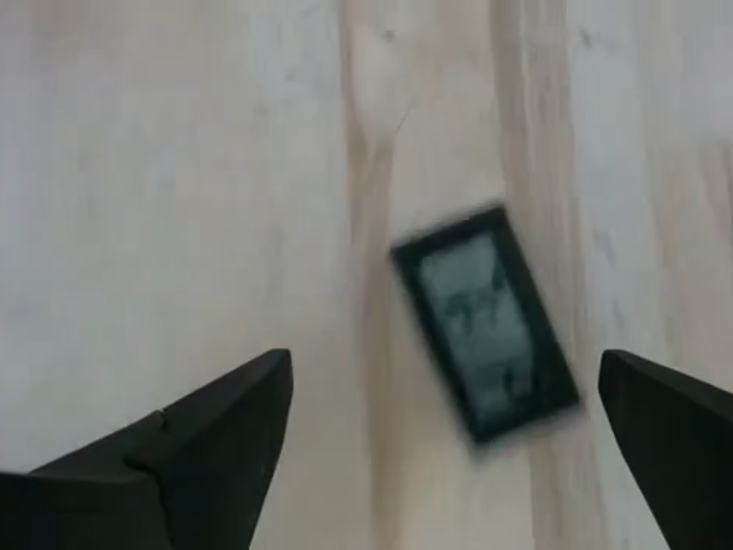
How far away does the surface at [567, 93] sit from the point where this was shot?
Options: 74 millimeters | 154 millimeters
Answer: 154 millimeters
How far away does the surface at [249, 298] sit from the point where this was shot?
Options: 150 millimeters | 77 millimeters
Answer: 150 millimeters
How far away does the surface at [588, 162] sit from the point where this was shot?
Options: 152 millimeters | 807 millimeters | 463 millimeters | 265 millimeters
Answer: 152 millimeters
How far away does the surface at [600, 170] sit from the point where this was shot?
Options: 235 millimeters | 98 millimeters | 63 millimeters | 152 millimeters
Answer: 152 millimeters
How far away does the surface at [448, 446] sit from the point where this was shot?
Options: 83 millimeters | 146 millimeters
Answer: 146 millimeters
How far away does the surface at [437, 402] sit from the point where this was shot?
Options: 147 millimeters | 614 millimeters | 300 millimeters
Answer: 147 millimeters
